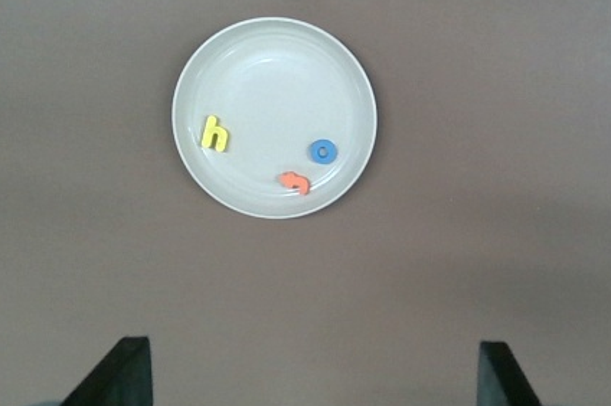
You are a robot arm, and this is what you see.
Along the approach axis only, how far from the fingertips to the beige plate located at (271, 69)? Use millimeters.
404 millimeters
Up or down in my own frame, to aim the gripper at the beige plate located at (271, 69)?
up
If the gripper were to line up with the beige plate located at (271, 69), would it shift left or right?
left
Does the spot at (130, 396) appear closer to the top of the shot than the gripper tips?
no
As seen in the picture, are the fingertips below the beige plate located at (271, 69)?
yes
